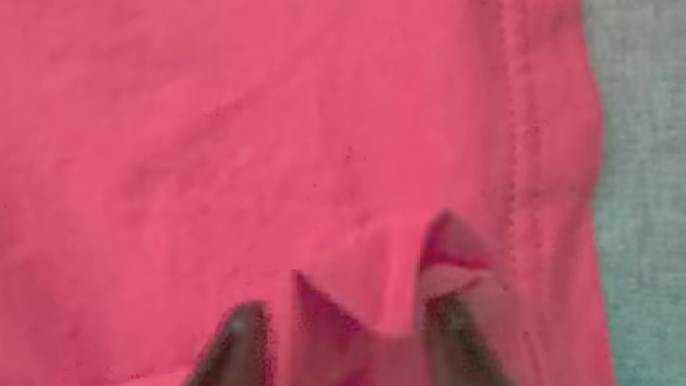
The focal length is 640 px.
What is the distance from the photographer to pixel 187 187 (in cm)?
12.9

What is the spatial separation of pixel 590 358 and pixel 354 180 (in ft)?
0.177

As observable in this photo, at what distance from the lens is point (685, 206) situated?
0.118 metres

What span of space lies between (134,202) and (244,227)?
2.3cm

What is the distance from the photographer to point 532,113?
0.390 feet

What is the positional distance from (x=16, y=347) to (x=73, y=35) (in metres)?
0.068

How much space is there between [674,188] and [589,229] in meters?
0.018

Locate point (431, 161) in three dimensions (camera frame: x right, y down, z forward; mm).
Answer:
(16, -6, 118)

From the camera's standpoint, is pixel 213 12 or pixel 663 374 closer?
pixel 663 374

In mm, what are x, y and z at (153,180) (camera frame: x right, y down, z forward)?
(-38, -2, 129)

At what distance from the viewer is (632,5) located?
0.127 m

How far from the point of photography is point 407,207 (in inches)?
4.57

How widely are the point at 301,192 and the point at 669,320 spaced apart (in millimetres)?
72

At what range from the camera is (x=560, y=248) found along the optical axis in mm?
115

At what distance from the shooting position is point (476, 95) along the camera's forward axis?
0.118 m

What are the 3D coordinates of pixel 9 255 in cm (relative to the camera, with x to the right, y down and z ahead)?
(-6.8, 1.3, 12.9)

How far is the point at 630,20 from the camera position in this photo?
0.127 metres

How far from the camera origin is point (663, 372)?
112 mm

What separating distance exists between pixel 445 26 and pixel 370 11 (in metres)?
0.016
